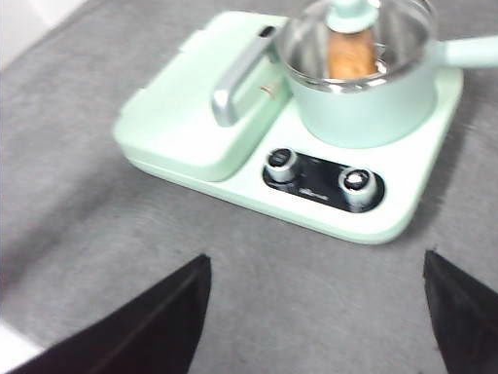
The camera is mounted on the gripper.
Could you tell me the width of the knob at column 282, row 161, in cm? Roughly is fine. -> The knob at column 282, row 161: about 3 cm.
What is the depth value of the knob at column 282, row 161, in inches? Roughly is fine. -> Somewhere near 17 in.
